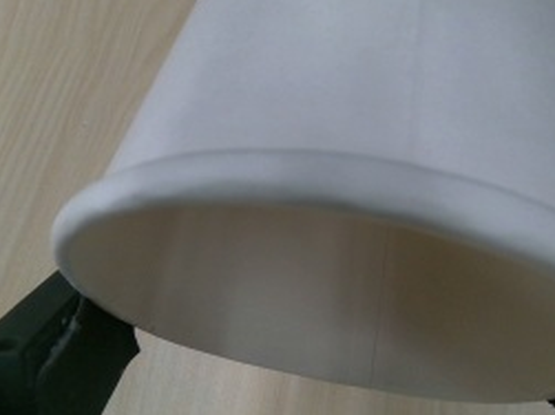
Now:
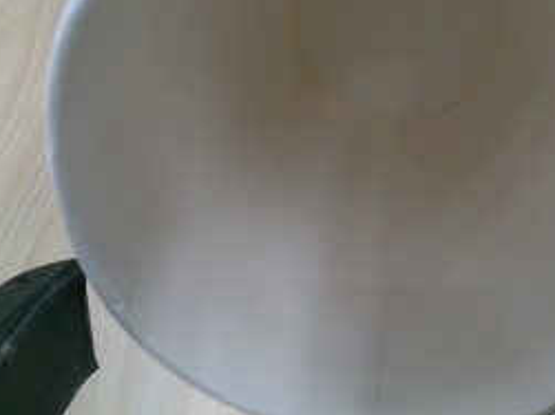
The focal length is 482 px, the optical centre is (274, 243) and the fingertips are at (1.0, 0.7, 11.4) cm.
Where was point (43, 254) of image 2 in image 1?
[48, 199]
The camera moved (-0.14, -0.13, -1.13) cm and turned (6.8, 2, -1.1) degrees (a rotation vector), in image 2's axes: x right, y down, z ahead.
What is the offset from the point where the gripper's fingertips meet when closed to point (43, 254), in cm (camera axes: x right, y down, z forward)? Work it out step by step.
In image 1: (48, 199)
Lens distortion: small
Without the rotation = (48, 199) rotated by (-6.8, -2, 1.1) degrees = (29, 252)
Shift in x = 29 - 43 = -14 px
Pixels from centre = 29 - 274 = -245 px
Depth = (focal length · move right - pixels from centre · move ahead) / shift = (482 · (-0.14) - (-245) · (-1.13)) / (-14) = (-67.48 - 276.85) / (-14) = -344.33 / (-14) = 24.6 cm
Right of the camera = (x - centre x) · depth / focal length = (43 - 274) · 24.6 / 482 = -11.8 cm
Down from the camera = (y - centre y) · depth / focal length = (254 - 243) · 24.6 / 482 = 0.6 cm
Offset = (right, down, depth) - fingertips = (-11.8, 0.6, 24.6) - (1.0, 0.7, 11.4) = (-12.8, -0.1, 13.2) cm
Between the fingers? no
